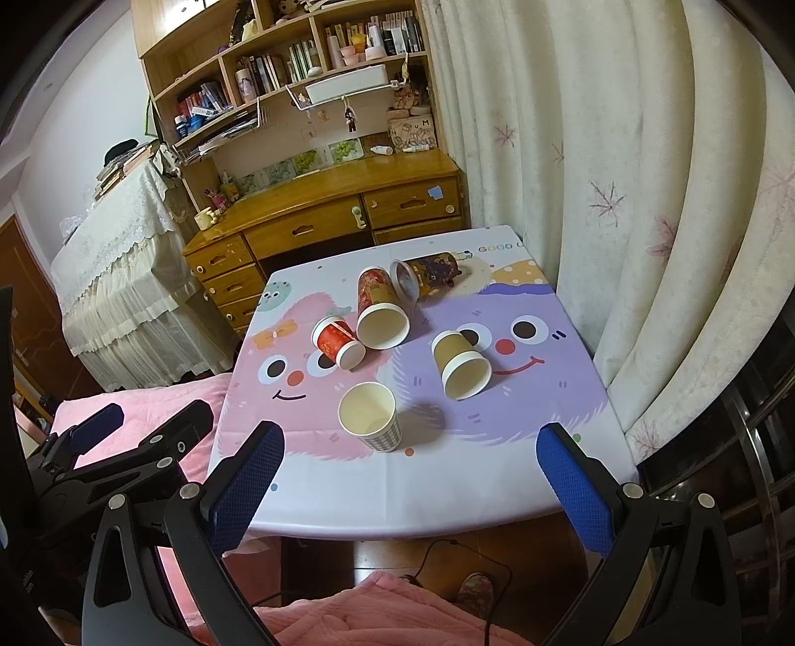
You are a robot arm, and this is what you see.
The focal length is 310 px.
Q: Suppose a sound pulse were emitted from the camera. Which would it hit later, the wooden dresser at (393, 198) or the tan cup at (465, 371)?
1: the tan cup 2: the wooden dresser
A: 2: the wooden dresser
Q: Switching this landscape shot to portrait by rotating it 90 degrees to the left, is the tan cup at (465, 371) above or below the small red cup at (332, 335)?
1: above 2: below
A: 1: above
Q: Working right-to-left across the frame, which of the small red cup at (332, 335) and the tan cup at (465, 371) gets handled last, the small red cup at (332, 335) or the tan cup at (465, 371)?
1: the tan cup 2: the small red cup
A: 2: the small red cup
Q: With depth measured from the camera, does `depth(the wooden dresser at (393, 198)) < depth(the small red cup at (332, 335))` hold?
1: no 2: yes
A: 1: no
